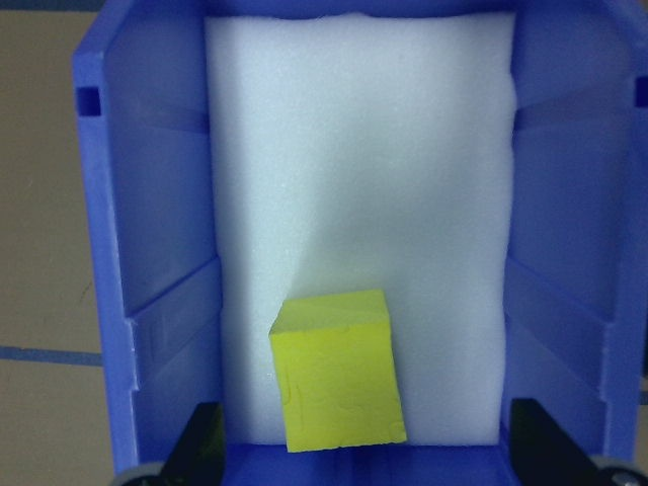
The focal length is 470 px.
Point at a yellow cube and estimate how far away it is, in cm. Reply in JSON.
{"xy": [337, 370], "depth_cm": 22.4}
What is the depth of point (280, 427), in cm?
29.4
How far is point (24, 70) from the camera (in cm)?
29.8
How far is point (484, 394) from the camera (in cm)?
28.4
